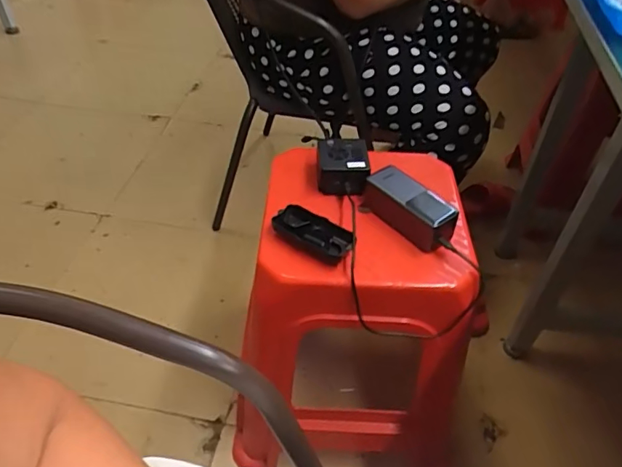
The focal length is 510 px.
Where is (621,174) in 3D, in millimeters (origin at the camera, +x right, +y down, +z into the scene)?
(469, -89, 767)

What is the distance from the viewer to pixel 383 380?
1.032 m

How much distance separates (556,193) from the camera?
4.039ft

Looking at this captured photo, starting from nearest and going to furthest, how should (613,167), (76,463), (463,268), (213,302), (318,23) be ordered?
(76,463) < (463,268) < (613,167) < (318,23) < (213,302)

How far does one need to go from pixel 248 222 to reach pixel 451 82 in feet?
3.129

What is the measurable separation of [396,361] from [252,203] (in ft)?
3.030

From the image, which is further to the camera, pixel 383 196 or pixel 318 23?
pixel 318 23

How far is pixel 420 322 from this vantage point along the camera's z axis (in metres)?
0.671

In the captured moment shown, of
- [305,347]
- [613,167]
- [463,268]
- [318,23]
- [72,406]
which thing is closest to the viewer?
[72,406]

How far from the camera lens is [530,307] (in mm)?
1014

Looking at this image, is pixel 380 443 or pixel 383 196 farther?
pixel 380 443

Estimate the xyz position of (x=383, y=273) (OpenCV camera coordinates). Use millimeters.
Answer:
(93, 51, 651)

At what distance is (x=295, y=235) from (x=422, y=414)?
35.3 cm

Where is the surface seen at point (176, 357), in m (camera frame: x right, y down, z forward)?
(-0.105, 0.097, 0.399)

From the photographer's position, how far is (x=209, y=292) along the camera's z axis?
50.29 inches

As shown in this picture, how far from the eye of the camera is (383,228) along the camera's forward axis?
28.35 inches

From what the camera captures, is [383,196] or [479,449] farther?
[479,449]

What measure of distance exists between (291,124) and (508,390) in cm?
112.4

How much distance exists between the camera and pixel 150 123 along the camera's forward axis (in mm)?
1952

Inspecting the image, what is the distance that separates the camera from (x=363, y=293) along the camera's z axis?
2.133 feet

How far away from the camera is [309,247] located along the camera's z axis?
656 mm

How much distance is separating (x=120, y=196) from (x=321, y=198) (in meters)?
1.052

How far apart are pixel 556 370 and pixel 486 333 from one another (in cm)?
16.7
